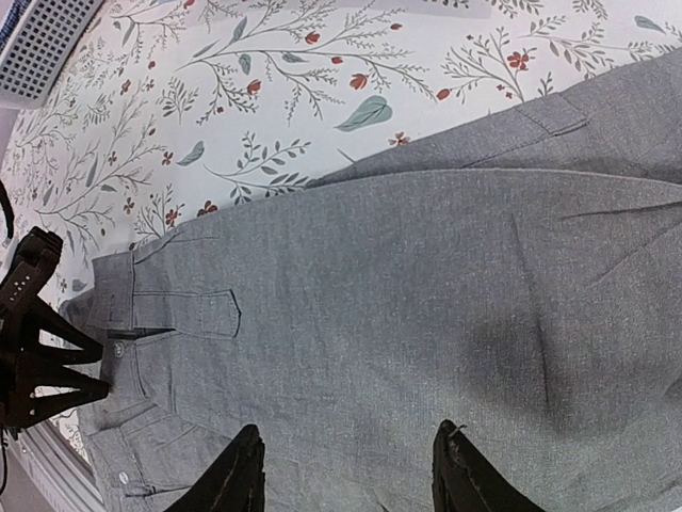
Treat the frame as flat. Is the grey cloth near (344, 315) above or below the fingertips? above
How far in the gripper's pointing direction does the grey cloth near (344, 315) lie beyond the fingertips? around 3.4 inches
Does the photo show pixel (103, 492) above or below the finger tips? below
